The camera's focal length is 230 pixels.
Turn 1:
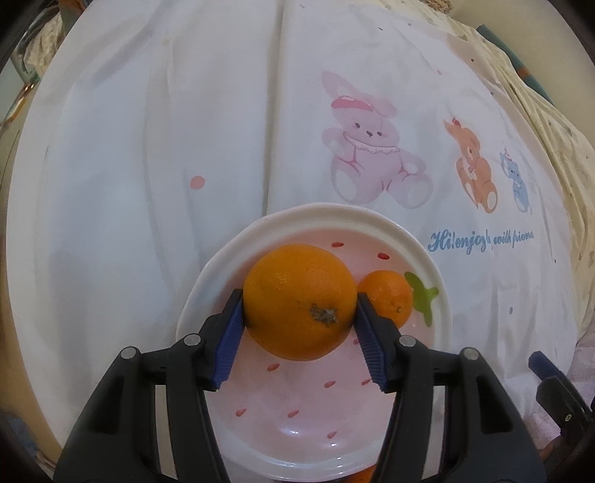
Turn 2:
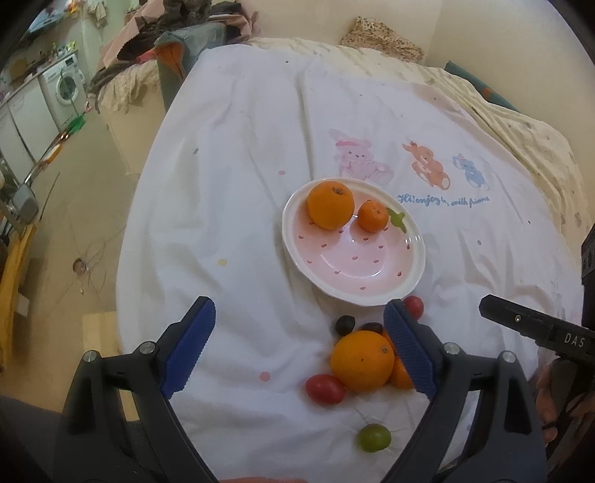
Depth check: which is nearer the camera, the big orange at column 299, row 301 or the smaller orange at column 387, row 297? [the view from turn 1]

big orange

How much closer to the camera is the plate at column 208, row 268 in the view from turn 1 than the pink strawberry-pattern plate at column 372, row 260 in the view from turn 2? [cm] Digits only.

17.5

